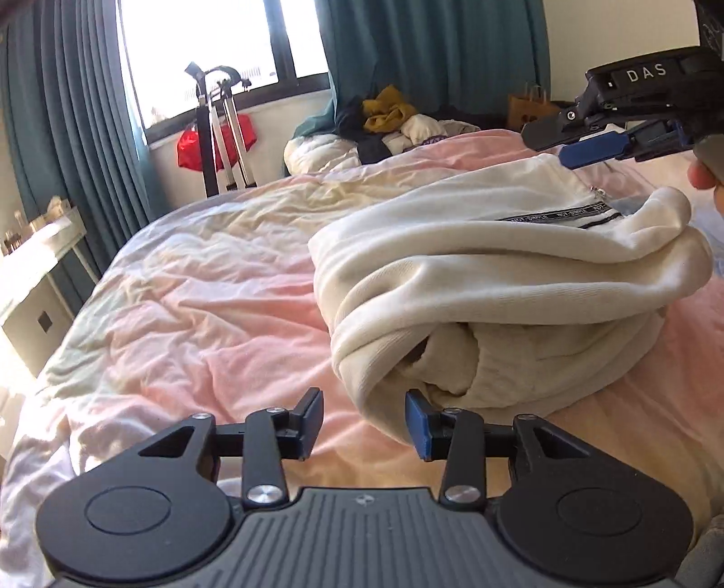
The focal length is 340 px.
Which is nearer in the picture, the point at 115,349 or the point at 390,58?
the point at 115,349

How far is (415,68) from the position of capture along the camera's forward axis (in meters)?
1.399

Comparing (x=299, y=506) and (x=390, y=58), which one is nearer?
(x=299, y=506)

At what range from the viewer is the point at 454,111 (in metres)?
1.326

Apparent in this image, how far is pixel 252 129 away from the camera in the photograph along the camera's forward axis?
1.380 meters

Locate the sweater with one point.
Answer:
(498, 271)

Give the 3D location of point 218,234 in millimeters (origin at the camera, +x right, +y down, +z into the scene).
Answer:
(-247, -133, 515)

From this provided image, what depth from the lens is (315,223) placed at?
19.77 inches

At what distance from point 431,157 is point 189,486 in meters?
0.693

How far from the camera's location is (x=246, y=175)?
128.5 centimetres

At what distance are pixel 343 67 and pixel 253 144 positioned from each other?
578 mm

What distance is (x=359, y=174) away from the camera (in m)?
0.627

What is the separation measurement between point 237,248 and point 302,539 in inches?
18.64

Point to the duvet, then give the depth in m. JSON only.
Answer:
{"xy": [204, 294], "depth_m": 0.364}

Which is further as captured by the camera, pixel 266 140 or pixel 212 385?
pixel 266 140

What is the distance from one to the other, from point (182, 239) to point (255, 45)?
1541 millimetres

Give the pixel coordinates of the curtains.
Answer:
[59,113]

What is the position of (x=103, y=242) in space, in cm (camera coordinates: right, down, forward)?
(-143.7, -39.0, 139.8)

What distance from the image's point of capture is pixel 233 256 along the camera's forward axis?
0.444 metres

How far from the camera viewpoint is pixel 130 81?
1.070m
